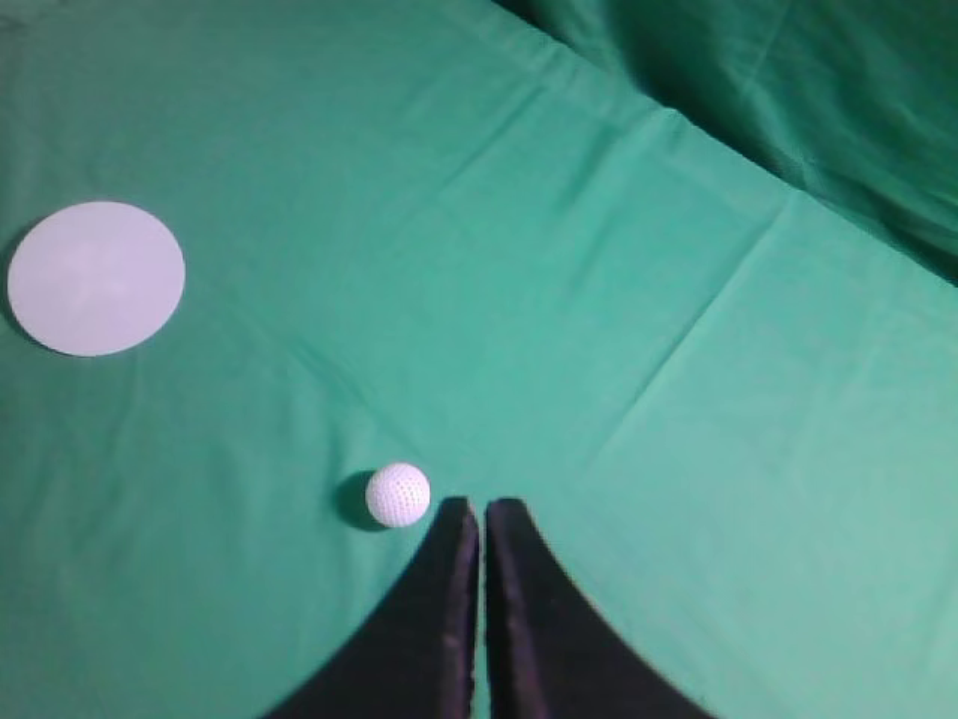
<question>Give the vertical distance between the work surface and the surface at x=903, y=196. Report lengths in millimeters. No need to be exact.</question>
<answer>17</answer>
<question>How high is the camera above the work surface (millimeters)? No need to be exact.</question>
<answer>493</answer>
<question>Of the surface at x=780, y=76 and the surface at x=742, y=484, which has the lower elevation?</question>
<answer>surface at x=742, y=484</answer>
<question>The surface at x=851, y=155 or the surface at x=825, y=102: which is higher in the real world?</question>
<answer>surface at x=825, y=102</answer>
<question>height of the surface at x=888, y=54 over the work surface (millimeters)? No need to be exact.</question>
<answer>114</answer>
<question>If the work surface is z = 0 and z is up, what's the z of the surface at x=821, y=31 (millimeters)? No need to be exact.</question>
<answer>105</answer>
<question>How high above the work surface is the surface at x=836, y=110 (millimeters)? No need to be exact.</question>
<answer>53</answer>
